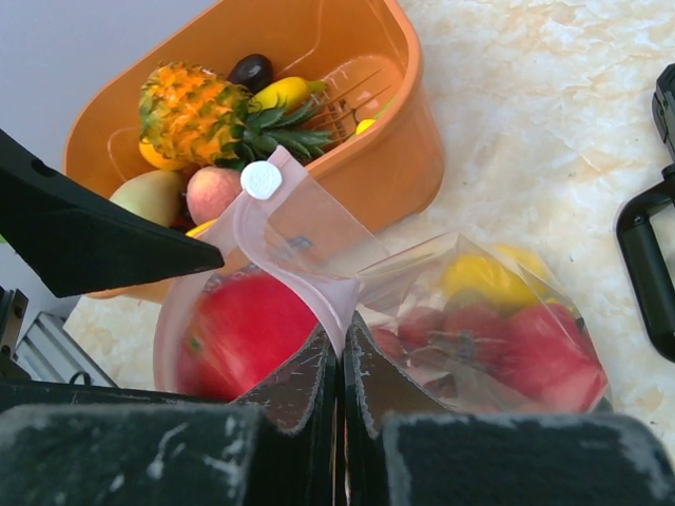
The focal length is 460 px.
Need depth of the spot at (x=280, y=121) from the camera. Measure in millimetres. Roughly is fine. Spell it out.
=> four hundred ninety-two millimetres
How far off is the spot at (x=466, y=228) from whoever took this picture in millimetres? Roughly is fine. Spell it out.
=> four hundred forty-eight millimetres
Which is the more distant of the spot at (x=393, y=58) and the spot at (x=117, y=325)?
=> the spot at (x=117, y=325)
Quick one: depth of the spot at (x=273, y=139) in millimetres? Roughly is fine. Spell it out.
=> four hundred seventy-two millimetres
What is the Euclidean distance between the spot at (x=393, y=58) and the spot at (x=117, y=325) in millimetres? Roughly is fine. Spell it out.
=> four hundred ninety-six millimetres
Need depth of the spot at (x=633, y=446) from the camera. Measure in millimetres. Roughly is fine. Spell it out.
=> thirty-one millimetres
